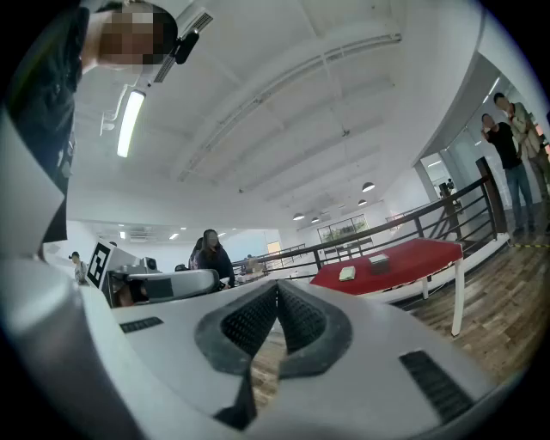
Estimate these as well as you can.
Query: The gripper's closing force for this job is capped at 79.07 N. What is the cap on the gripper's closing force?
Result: The closing force is capped at 79.07 N.
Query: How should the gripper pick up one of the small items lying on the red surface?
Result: Close the jaws gently around its sides and lift it straight up.
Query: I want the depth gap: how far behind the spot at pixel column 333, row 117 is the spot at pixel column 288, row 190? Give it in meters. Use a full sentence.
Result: With the spot at pixel column 333, row 117 set to zero depth, the spot at pixel column 288, row 190 sits at 3.12 m.
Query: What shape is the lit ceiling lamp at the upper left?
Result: A long, straight bar
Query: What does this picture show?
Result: A fisheye view from a gripper shows a bright indoor space with a white ceiling, a railing, a red-topped table and several people.
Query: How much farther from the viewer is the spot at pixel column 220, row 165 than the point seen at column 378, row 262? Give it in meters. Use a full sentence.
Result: The depth offset of the spot at pixel column 220, row 165 relative to the point seen at column 378, row 262 is 2.78 m.
